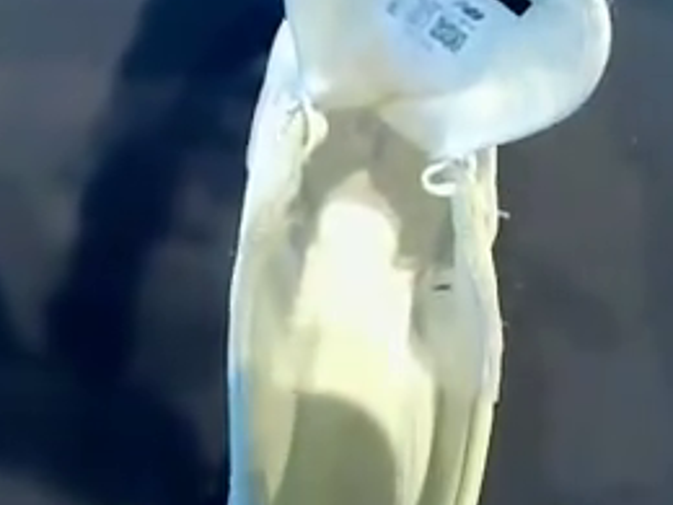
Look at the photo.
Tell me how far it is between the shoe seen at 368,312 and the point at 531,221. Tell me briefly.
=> Close to 3.7 in.
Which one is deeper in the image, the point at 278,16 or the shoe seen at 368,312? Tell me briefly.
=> That would be the point at 278,16.
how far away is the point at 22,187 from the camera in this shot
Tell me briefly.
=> The depth is 10.1 in.
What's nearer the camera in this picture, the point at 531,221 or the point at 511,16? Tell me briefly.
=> I'd say the point at 511,16.
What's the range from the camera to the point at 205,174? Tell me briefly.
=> I'd estimate 10.1 in.
